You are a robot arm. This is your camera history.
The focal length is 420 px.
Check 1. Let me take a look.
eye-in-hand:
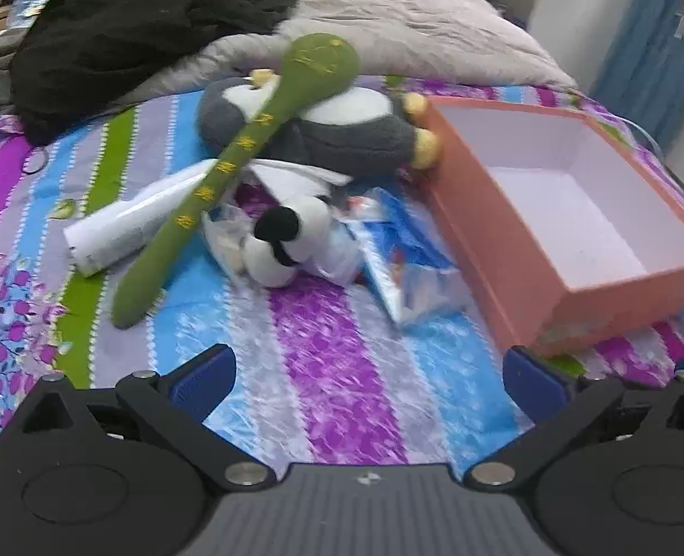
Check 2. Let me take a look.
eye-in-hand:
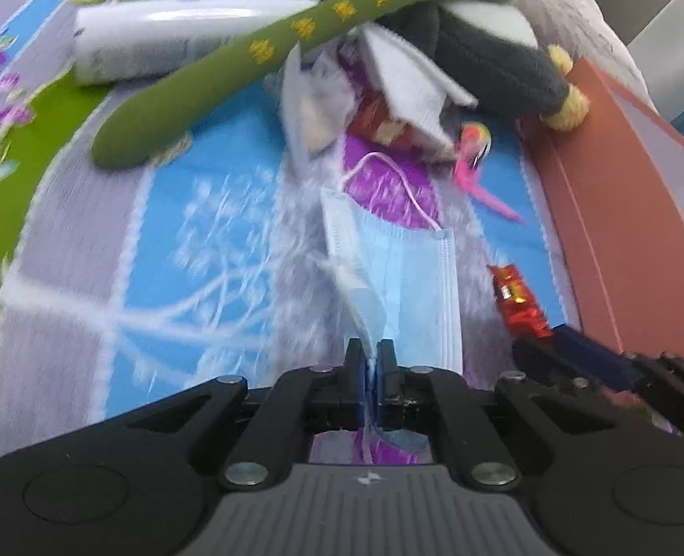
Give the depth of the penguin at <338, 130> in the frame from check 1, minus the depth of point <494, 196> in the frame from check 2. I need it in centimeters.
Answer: 12.9
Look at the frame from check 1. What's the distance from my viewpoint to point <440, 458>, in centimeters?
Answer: 32.3
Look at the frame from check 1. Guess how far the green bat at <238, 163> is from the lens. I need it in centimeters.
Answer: 42.8
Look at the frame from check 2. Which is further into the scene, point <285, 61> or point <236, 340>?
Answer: point <285, 61>
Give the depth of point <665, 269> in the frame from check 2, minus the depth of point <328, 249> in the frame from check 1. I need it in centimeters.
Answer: -14.9
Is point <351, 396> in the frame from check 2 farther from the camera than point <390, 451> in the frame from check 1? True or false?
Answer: False.
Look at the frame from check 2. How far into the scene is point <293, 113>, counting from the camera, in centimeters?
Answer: 24.9
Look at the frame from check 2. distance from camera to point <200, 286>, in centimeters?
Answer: 20.4
